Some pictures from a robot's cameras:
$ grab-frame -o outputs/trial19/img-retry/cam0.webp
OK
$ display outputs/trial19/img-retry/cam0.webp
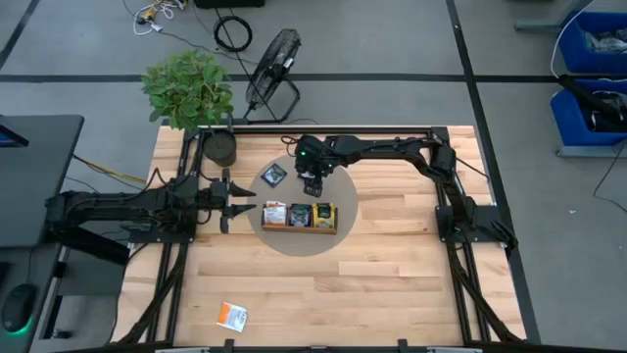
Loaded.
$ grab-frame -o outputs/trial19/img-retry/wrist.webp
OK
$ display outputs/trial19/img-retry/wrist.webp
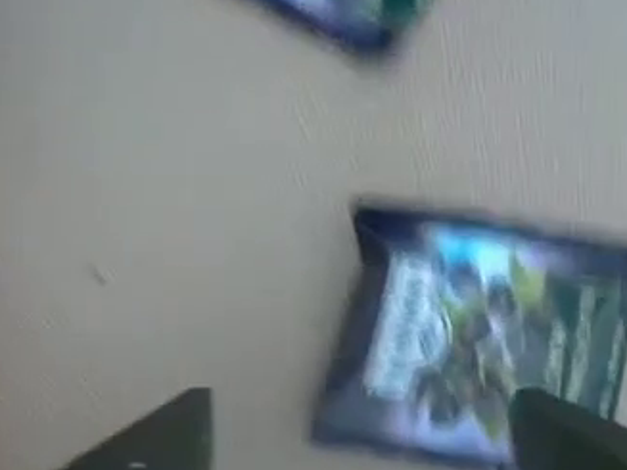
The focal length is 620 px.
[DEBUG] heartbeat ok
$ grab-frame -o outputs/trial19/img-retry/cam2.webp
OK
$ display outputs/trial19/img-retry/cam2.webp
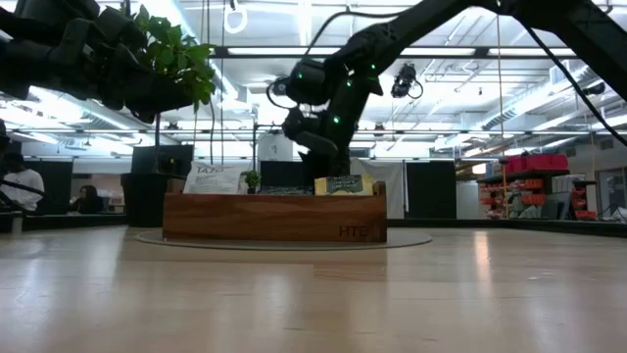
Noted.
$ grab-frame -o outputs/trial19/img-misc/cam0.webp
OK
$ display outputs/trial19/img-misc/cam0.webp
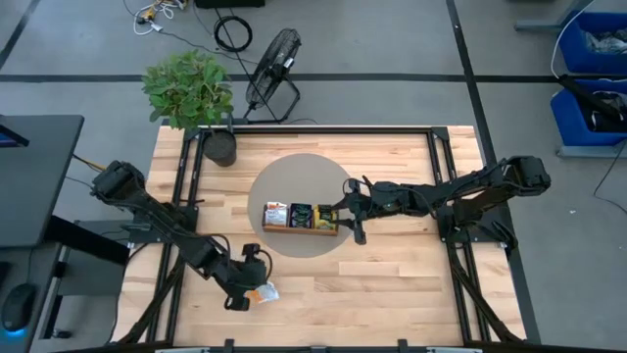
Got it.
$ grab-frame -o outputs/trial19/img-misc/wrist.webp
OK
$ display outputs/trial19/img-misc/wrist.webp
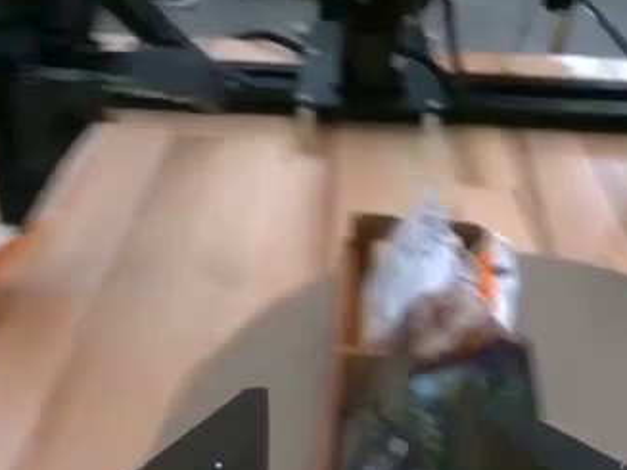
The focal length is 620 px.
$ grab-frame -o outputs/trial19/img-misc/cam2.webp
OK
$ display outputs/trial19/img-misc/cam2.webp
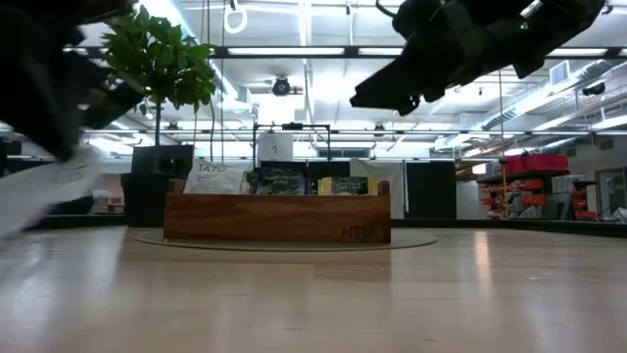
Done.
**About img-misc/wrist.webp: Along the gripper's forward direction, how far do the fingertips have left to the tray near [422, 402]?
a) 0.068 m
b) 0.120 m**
b

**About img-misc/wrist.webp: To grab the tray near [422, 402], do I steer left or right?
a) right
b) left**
a

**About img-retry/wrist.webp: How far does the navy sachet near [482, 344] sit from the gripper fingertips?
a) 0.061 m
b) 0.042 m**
a

